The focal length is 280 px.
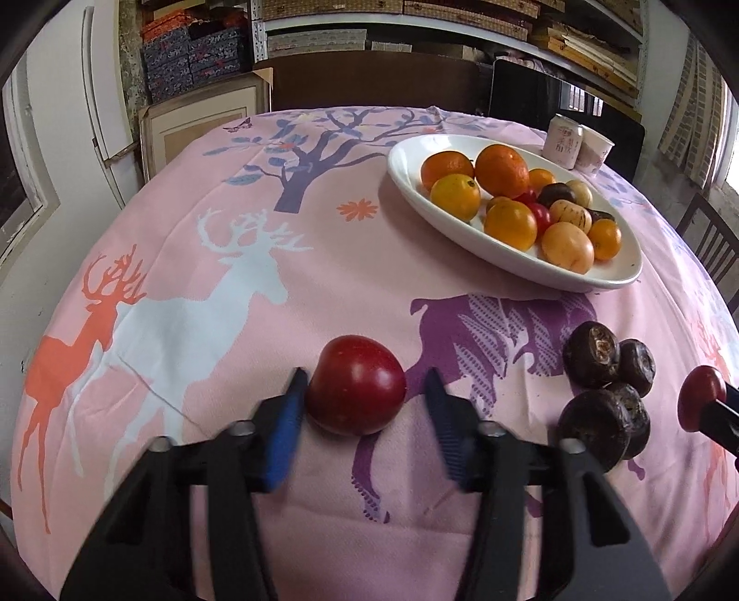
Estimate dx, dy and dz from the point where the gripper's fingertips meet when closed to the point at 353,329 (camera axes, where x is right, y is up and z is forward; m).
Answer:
(-0.006, 0.022, 0.018)

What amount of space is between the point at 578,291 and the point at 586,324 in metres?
0.025

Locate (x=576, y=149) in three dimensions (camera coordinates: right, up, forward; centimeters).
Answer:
(35.3, 26.0, 32.4)

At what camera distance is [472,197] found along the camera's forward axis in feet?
0.564

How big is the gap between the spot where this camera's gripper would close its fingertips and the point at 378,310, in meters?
0.041

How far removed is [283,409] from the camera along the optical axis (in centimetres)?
8.6

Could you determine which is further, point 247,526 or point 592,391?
point 592,391

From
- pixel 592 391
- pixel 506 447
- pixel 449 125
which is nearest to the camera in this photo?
pixel 506 447

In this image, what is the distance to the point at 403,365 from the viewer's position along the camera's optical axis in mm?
136

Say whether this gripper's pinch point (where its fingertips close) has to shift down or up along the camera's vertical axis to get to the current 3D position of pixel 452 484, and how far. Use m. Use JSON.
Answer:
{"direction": "down", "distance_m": 0.042}

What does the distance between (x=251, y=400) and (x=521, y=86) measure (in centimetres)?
295.5

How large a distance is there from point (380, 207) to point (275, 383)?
160 mm

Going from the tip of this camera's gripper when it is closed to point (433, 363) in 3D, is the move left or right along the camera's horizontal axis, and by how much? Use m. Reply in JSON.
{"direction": "right", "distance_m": 0.034}

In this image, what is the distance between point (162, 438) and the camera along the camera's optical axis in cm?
6.3

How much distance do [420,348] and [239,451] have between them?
102mm

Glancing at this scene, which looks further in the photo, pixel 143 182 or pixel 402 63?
pixel 143 182

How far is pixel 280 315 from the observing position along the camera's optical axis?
0.499ft

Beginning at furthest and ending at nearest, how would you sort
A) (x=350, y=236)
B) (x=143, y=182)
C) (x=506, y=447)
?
(x=143, y=182) → (x=350, y=236) → (x=506, y=447)

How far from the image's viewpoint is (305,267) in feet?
0.578

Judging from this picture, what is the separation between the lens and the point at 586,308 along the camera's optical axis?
16.0cm

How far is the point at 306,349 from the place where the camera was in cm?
14.0

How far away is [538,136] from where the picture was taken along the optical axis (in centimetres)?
46.2

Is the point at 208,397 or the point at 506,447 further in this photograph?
the point at 208,397

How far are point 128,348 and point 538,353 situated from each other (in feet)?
0.800

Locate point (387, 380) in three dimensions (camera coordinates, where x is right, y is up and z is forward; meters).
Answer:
(0.008, -0.027, 0.099)

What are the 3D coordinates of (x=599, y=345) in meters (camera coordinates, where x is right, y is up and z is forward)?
(0.134, -0.023, 0.120)

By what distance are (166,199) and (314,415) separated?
286mm
